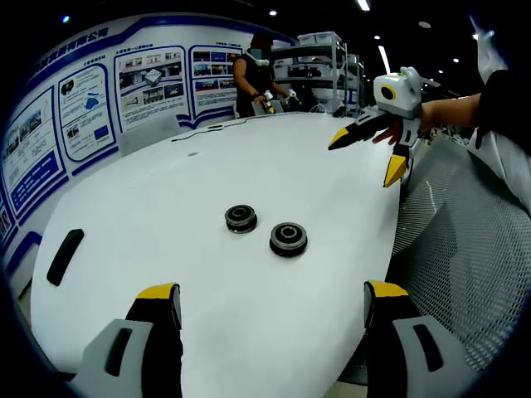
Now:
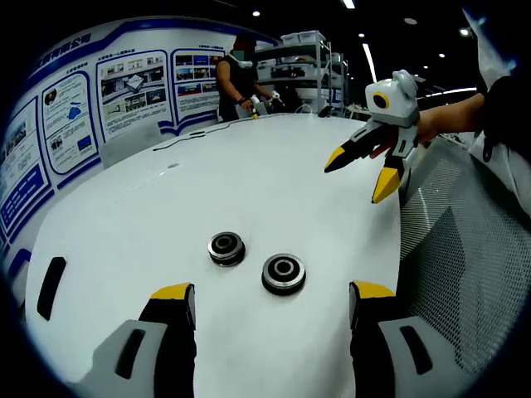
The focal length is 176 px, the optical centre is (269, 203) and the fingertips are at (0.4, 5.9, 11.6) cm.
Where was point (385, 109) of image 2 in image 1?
[391, 101]
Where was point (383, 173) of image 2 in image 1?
[393, 160]
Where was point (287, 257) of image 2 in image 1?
[292, 225]
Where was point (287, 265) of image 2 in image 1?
[291, 231]
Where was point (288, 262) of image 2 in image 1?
[292, 228]
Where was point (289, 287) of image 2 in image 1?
[293, 248]
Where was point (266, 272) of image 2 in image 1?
[274, 235]
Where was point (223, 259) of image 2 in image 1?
[238, 225]
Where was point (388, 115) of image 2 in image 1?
[394, 106]
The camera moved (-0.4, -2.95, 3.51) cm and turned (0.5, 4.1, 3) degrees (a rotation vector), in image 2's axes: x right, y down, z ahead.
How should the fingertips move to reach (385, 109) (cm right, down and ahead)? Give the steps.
Match in image 1: (391, 101)
Lens distortion: too large to triangulate
Depth by eye ~ 18.2 cm
Right of the camera ~ 16.3 cm
Down from the camera ~ -13.2 cm
Offset = (right, down, depth) - fingertips = (16.3, -13.2, 18.2) - (0.4, 5.9, 11.6) = (15.9, -19.1, 6.6) cm
Between the fingers? no
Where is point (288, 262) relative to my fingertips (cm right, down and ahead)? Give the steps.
Match in image 1: (292, 228)
Lens distortion: small
Corrected for the turn = (292, 228) rotated by (-0.5, -4.1, -3) degrees = (281, 228)
Shift in y = 228 - 262 = -34 px
Pixels from centre = 228 - 203 = 25 px
Depth = (focal length * move down - pixels from centre * move ahead) / shift = (176 * (-2.95) - 25 * 3.51) / (-34) = (-519.2 - 87.75) / (-34) = -606.95 / (-34) = 17.9 cm
Right of the camera ~ 2.0 cm
Down from the camera ~ 6.3 cm
Offset = (right, down, depth) - fingertips = (2.0, 6.3, 17.9) - (0.4, 5.9, 11.6) = (1.6, 0.4, 6.3) cm
Between the fingers? no
